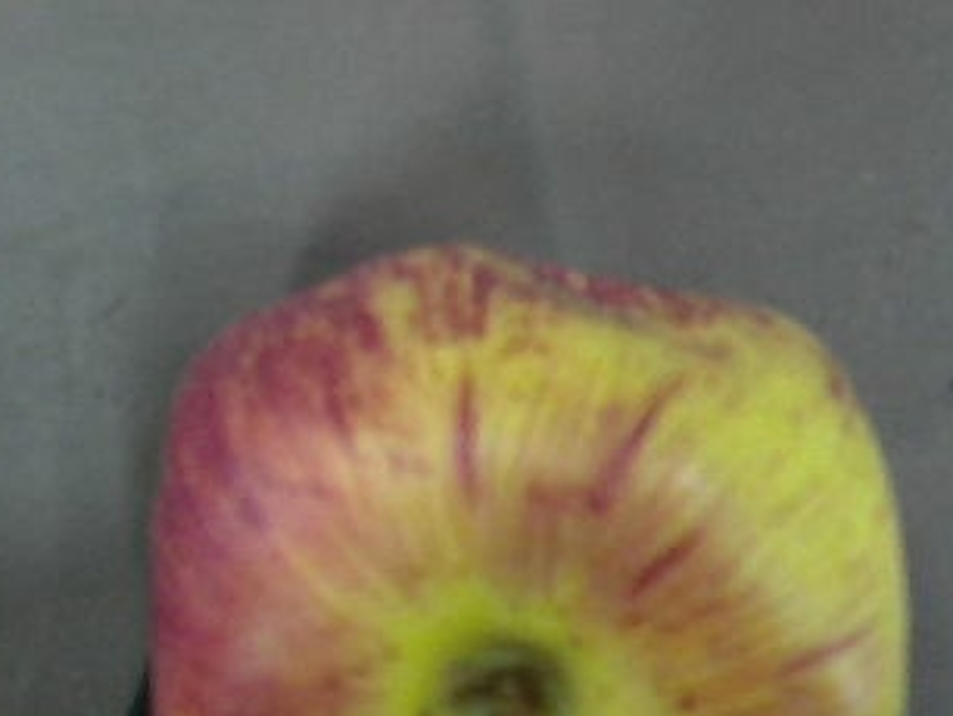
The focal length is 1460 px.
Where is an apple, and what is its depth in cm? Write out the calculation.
Position in the image: (527, 558)
Endpoints: (154, 621), (904, 621)
Size in pixels = 904 - 154 = 750 px
True size ~ 6.1 cm
Distance from the camera = focal length * true size / size in pixels = 1460 * 6.1 / 750 = 11.9 cm
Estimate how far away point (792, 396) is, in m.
0.118
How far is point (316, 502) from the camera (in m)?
0.114
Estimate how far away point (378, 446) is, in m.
0.113
